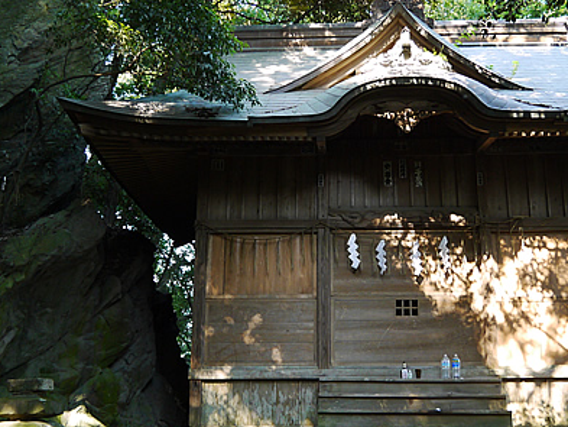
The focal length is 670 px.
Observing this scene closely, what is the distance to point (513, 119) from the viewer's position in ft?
31.1

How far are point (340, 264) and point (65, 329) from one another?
486 cm

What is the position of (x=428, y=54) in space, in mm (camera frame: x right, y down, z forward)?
(2296, -2520, 10532)

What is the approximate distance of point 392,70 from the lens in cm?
979

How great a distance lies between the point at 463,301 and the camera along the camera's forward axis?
10.2 meters

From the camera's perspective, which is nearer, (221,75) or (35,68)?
(221,75)

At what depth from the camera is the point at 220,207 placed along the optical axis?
1074 centimetres

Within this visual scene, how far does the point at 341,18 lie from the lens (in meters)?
19.0

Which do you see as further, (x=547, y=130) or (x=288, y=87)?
(x=288, y=87)

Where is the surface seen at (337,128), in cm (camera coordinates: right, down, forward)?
(80, -126, 988)

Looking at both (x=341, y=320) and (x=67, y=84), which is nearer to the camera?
(x=341, y=320)

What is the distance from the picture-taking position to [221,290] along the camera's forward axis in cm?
1043

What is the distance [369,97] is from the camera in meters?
9.71

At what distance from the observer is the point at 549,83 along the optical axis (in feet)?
39.4

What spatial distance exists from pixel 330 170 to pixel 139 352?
554cm

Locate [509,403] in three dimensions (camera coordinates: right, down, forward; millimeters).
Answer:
(3365, 2823, 9809)

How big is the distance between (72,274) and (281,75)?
215 inches

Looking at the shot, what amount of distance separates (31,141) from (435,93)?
6.28 meters

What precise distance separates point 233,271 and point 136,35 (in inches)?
148

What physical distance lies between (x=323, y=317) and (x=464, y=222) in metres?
2.68

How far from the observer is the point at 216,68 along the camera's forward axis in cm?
959
